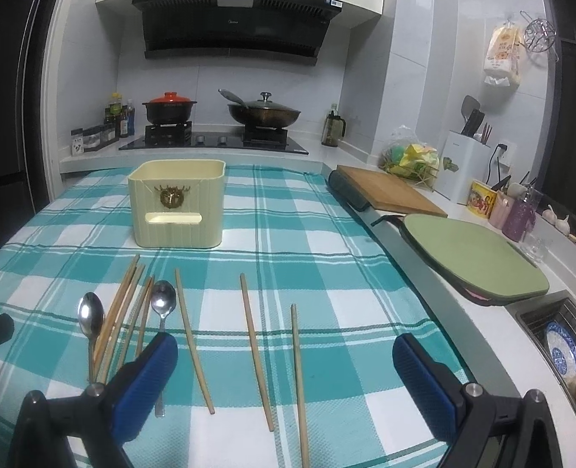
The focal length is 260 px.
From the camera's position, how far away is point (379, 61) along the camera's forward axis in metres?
0.885

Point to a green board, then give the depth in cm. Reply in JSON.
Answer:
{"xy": [475, 256], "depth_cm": 40.2}

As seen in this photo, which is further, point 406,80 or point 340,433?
point 406,80

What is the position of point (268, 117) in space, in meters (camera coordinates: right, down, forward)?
(-0.075, -0.472, 0.975)

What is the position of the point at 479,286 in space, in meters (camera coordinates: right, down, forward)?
(0.283, 0.071, 0.304)

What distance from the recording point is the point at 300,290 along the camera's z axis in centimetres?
37.1

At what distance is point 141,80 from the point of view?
1.077 m

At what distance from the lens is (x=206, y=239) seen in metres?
0.422

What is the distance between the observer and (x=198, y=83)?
1165 millimetres

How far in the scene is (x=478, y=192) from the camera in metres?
0.711

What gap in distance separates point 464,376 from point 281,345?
25.0 centimetres

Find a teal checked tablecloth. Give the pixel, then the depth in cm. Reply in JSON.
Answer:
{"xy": [331, 260], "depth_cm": 45.1}

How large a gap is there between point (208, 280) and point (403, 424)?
313 millimetres

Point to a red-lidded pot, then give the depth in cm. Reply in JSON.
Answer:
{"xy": [169, 105], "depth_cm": 91.0}

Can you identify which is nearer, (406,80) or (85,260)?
(85,260)

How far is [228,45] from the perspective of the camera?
1.015 metres

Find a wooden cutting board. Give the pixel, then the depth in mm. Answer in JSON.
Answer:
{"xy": [390, 190], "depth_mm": 637}

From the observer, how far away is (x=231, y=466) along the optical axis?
14.7 centimetres

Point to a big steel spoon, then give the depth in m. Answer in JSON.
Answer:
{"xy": [91, 317], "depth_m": 0.236}

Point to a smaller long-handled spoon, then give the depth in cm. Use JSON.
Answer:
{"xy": [163, 298], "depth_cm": 29.2}

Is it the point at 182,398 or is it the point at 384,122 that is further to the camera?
the point at 384,122

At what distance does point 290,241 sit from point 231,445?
36.9cm

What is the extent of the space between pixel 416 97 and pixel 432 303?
936mm
